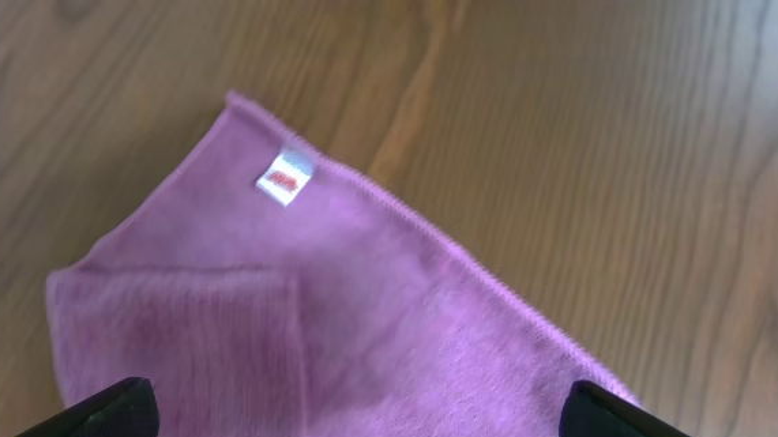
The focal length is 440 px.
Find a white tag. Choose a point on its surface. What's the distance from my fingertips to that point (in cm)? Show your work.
Where the fingertips would meet: at (350, 402), depth ≈ 9.5 cm
White tag: at (284, 181), depth ≈ 24.6 cm
Forward = object depth - fingertip depth = 24.6 - 9.5 = 15.1 cm
Right of the fingertips ≈ -3.9 cm
Down from the fingertips ≈ -6.9 cm
Total distance = √(forward² + right² + down²) = √(15.1² + (-3.9)² + (-6.9)²) = 17.1 cm
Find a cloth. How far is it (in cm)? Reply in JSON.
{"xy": [353, 366], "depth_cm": 21.3}
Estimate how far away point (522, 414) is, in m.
0.20
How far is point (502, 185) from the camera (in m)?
0.24
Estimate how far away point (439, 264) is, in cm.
22.3
